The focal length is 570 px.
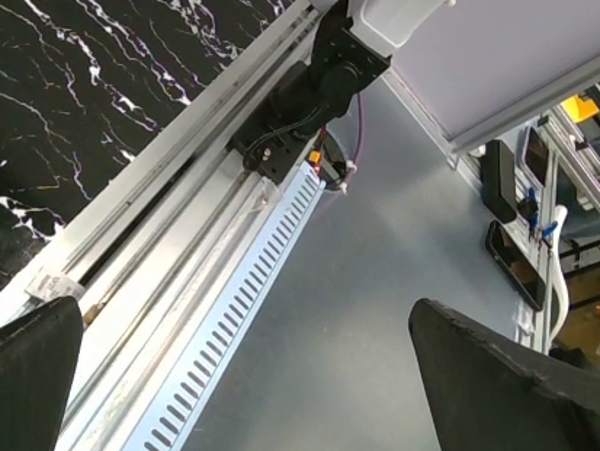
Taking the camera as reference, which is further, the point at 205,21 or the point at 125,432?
the point at 205,21

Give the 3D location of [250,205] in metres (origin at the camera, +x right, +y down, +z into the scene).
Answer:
(-0.050, -0.019, 0.562)

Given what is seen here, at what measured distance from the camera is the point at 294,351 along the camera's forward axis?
52.4 cm

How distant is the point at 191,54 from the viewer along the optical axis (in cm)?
59.4

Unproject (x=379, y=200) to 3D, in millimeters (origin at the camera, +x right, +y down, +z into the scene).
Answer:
(100, -32, 729)

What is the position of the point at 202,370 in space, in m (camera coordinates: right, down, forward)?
(-0.079, 0.116, 0.449)

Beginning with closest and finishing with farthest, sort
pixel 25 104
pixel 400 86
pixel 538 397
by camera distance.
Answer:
pixel 538 397 < pixel 25 104 < pixel 400 86

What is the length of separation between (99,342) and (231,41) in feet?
1.296

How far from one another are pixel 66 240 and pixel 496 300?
62.6 centimetres

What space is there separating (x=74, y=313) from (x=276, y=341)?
1.263 feet

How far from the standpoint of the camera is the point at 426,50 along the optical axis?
87.5cm

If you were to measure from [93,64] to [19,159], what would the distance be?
0.427ft

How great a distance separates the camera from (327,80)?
557mm

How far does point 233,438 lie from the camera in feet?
1.451

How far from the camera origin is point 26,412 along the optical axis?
0.356 ft

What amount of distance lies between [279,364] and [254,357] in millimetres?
27

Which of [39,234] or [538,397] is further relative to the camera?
[39,234]

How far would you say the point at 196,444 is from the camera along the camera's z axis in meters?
0.418

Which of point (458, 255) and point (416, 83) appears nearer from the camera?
point (458, 255)

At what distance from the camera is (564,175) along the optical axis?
134.4 cm

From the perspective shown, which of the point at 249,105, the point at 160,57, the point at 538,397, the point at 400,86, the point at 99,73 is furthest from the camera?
the point at 400,86

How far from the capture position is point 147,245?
1.519 feet

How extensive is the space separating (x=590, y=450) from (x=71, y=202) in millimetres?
416
